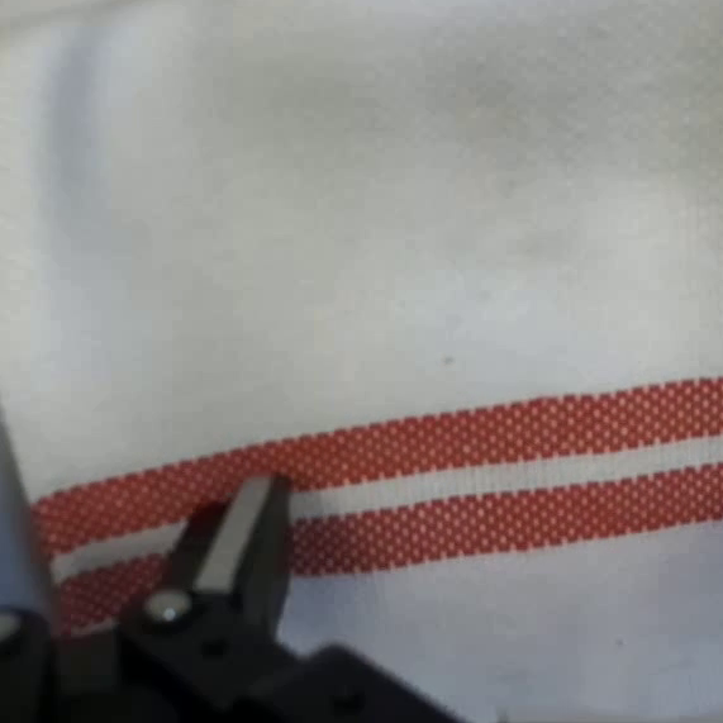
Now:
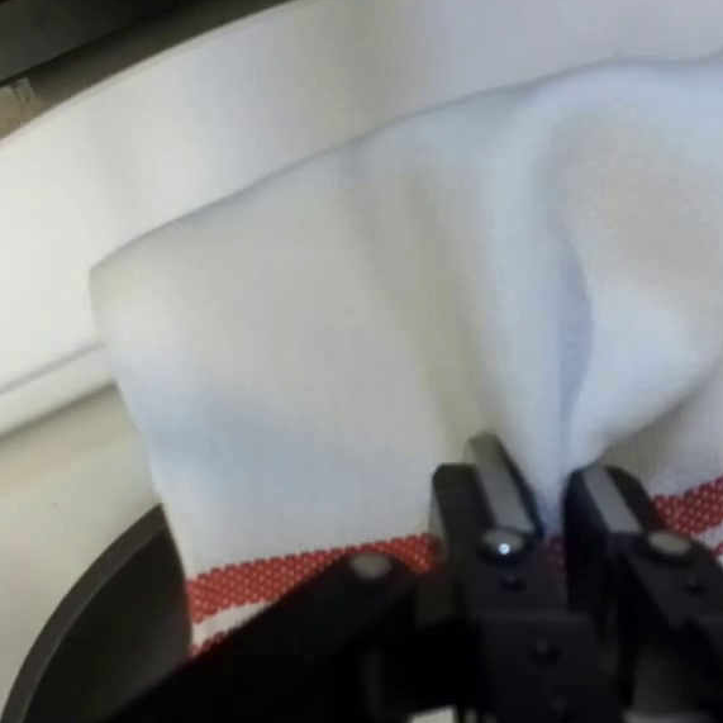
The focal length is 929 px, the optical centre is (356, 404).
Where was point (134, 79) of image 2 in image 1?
out of view
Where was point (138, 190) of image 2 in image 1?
out of view
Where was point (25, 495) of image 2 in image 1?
out of view
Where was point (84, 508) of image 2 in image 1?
out of view
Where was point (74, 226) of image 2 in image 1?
out of view
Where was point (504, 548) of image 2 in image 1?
on the gripper
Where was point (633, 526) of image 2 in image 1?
on the gripper
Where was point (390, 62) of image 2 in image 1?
out of view
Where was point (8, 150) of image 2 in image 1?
out of view
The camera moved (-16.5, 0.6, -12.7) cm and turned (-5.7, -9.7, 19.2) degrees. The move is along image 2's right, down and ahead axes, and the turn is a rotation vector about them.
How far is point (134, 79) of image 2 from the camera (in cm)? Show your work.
Same point in image 1: out of view, so can't triangulate
Depth: about 27.9 cm
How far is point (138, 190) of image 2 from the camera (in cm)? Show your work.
Same point in image 1: out of view, so can't triangulate
Depth: about 28.8 cm
